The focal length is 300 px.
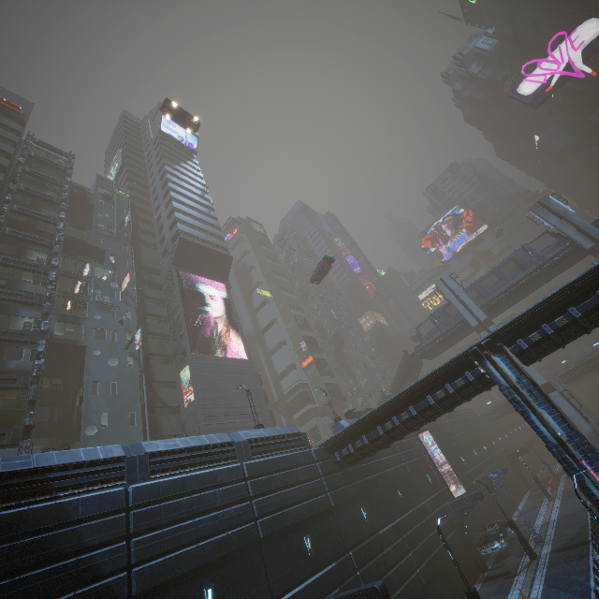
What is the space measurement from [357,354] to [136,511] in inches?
2592

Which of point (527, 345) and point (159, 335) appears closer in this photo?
point (527, 345)

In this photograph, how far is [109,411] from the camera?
85.1 ft

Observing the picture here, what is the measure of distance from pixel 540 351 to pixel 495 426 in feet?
176

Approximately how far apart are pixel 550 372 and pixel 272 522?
7318cm

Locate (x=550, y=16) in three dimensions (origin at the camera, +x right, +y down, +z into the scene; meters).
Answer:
(45.02, -50.72, 53.66)

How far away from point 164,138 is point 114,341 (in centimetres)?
5209

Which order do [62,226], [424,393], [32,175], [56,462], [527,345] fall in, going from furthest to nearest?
[32,175]
[62,226]
[424,393]
[527,345]
[56,462]

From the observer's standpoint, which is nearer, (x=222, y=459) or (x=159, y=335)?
(x=222, y=459)

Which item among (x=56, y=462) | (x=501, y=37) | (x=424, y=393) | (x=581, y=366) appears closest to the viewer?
(x=56, y=462)

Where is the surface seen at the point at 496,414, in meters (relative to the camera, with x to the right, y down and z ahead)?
(37.02, 21.55, 56.28)

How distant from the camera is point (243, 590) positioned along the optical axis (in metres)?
13.1

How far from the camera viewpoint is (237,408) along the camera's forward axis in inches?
1315

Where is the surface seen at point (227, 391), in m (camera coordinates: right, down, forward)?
(-8.14, 10.48, 34.06)

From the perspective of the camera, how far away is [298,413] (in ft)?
187

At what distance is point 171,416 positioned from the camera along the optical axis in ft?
102

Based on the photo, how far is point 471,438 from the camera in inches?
1740

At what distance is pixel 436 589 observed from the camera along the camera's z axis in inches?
811

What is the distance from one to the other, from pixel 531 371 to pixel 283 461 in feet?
101

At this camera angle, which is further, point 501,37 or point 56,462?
point 501,37

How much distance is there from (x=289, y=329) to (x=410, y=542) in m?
48.5

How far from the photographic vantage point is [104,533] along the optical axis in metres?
11.2

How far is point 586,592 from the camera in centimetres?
1593
